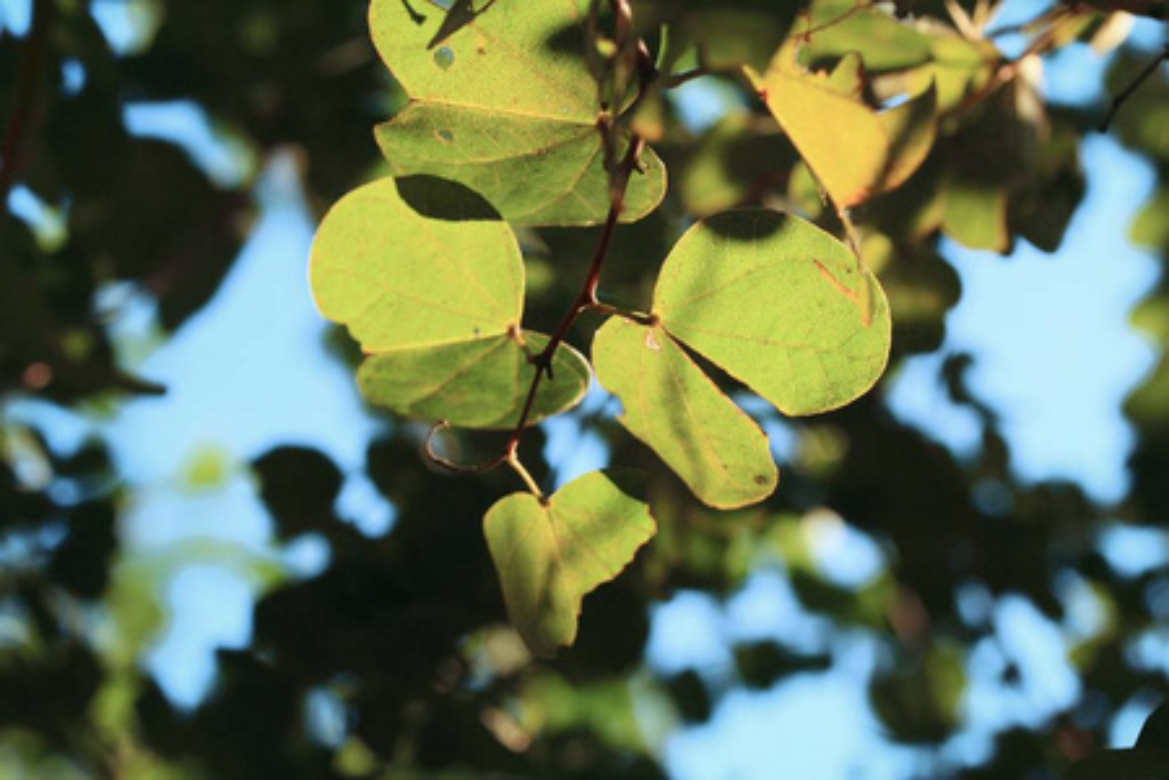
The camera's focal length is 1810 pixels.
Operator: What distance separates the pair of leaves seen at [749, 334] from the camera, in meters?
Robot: Around 0.323 m.
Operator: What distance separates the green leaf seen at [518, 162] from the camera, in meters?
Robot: Around 0.321 m.
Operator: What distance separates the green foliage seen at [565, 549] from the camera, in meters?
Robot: Around 0.341 m.
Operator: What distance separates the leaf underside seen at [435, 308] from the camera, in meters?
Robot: Around 0.330 m.
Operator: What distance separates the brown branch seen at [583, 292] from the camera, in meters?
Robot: Around 0.326 m.
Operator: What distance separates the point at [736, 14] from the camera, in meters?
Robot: Around 0.278 m.
